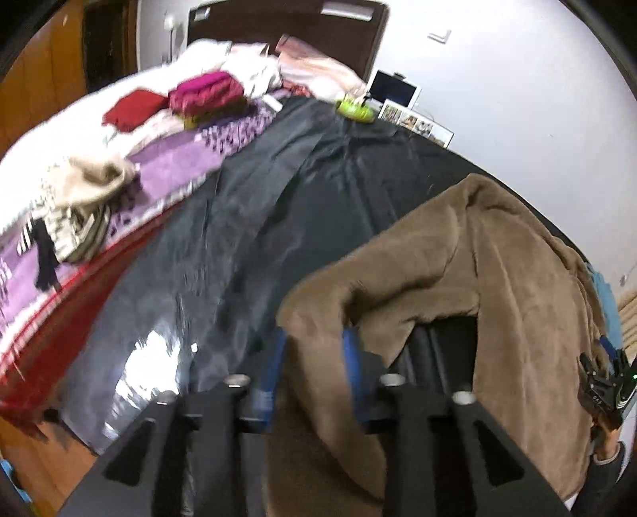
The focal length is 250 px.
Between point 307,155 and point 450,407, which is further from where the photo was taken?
point 307,155

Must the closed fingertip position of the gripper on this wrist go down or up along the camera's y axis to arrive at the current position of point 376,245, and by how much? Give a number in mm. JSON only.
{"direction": "up", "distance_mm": 55}

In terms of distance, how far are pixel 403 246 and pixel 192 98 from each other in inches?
33.15

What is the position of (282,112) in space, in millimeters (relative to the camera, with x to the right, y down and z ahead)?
(-60, -303, 392)

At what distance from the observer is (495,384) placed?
15.5 cm

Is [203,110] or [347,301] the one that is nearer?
[347,301]

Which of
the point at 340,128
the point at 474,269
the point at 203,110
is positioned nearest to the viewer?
the point at 474,269

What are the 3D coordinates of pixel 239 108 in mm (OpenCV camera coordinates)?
(-280, -609, 738)

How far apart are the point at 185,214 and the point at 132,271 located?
76 millimetres

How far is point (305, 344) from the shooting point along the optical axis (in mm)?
131

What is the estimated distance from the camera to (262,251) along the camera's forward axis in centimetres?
20.6

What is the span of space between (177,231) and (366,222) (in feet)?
0.62

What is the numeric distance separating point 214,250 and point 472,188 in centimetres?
33.2

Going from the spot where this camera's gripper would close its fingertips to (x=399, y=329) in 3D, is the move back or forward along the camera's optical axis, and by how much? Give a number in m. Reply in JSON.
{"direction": "forward", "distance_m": 0.043}

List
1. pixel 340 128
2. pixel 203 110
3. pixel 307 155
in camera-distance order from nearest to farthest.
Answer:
pixel 307 155 < pixel 340 128 < pixel 203 110

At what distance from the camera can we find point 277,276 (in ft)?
0.65

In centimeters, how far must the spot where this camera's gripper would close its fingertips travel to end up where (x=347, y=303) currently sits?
3.2

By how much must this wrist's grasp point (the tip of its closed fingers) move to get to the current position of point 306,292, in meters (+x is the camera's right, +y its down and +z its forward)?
(-0.004, -0.022, 0.018)

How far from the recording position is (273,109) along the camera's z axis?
832mm

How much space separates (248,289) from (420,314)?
0.447ft

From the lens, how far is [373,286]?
16.0 centimetres

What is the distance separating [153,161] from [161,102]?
32.0cm

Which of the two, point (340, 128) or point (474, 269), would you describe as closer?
point (474, 269)

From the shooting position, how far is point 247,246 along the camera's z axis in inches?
8.07

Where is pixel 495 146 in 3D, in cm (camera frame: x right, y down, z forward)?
(80.2, -55.3, 75.9)

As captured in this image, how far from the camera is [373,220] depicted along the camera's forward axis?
10.12 inches

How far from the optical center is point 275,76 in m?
0.93
